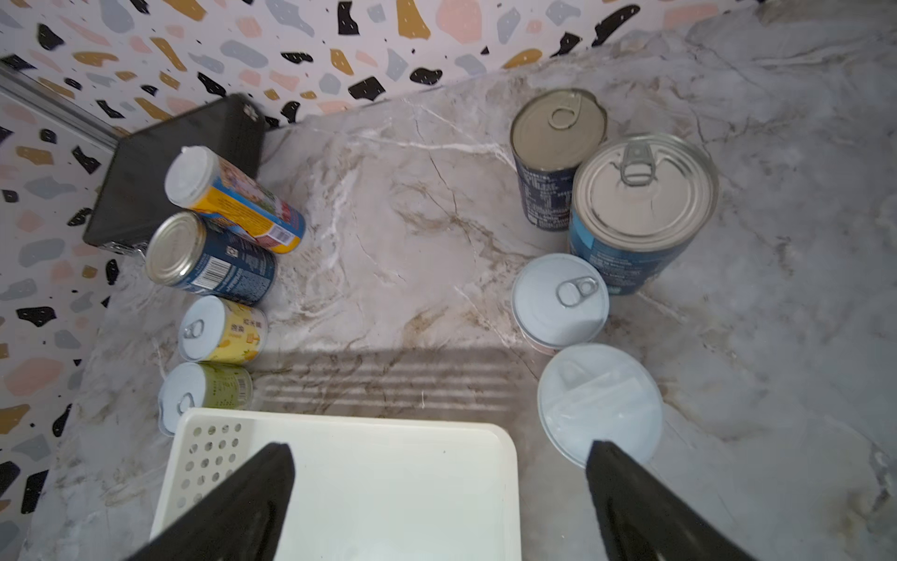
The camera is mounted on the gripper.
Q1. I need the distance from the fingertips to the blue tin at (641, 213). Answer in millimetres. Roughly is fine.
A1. 198 millimetres.

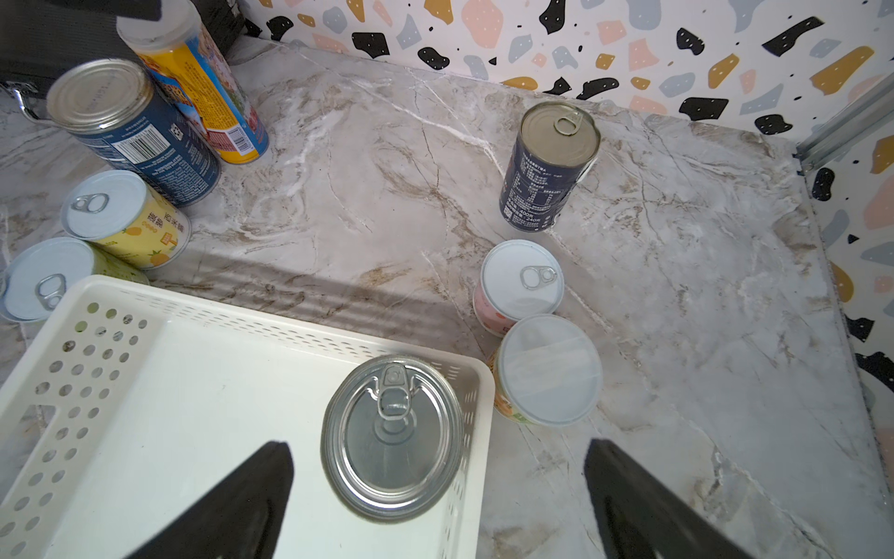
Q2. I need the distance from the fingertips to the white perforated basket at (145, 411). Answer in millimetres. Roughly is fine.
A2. 337 millimetres.

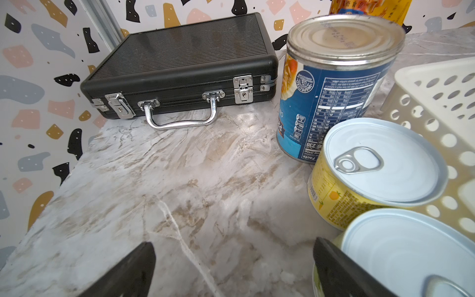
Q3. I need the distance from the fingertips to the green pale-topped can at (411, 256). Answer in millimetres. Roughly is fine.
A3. 93 millimetres.

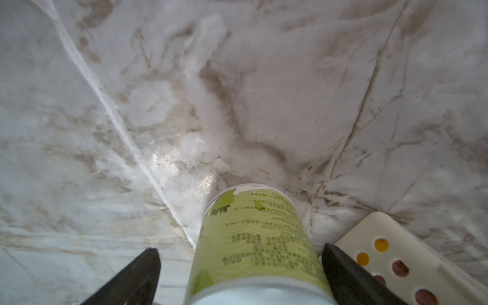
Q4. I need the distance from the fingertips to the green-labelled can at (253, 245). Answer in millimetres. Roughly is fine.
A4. 32 millimetres.

